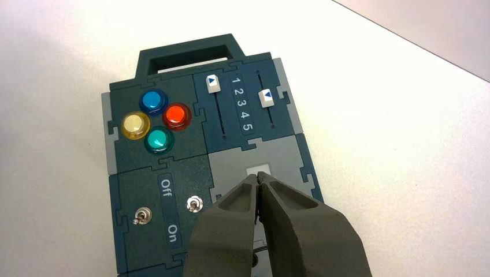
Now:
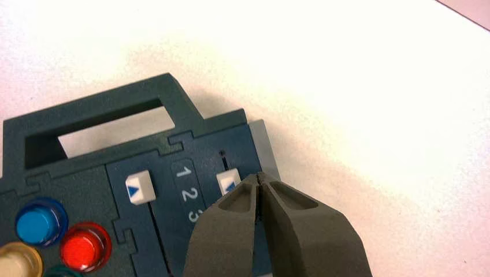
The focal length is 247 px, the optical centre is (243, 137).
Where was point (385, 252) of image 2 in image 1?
[360, 175]
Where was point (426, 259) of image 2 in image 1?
[388, 181]
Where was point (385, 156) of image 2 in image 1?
[355, 111]
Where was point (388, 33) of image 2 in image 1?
[352, 41]
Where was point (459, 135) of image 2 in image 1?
[402, 101]
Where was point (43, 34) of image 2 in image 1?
[142, 30]
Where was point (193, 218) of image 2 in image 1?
[240, 104]
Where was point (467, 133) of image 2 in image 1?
[407, 100]
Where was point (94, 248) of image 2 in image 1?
[183, 113]
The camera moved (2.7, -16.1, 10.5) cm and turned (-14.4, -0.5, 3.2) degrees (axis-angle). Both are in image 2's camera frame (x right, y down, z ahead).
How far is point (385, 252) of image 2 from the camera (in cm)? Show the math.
In image 1: (360, 175)
Lens distortion: small
With the camera's turn undone = (360, 175) rotated by (14.4, 0.5, -3.2) degrees = (362, 106)
Disparity in y = 106 - 252 = -146 px
Pixels from centre = 106 - 137 = -31 px
Depth = (focal length * move down - pixels from centre * move ahead) / disparity = (247 * (-16.1) - (-31) * 10.5) / (-146) = (-3976.7 - (-325.5)) / (-146) = -3651.2 / (-146) = 25.0 cm
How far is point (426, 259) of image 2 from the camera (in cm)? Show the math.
In image 1: (388, 181)
Lens distortion: small
With the camera's turn undone = (388, 181) rotated by (14.4, 0.5, -3.2) degrees = (390, 110)
Disparity in y = 110 - 259 = -149 px
Pixels from centre = 110 - 137 = -27 px
Depth = (focal length * move down - pixels from centre * move ahead) / disparity = (247 * (-16.1) - (-27) * 10.5) / (-149) = (-3976.7 - (-283.5)) / (-149) = -3693.2 / (-149) = 24.8 cm
